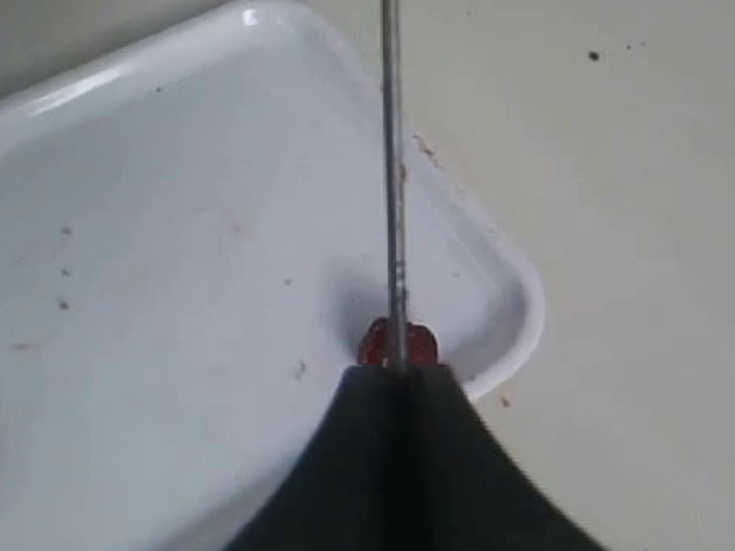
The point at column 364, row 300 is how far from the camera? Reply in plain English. Depth: 289 millimetres.
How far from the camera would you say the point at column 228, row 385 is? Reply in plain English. Close to 275 millimetres.
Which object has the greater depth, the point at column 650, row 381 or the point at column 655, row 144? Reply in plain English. It's the point at column 655, row 144.
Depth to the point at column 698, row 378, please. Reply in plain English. About 282 millimetres from the camera.
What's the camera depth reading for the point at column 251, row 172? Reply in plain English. Approximately 311 millimetres.
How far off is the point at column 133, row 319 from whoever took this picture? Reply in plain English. 284 millimetres or so.
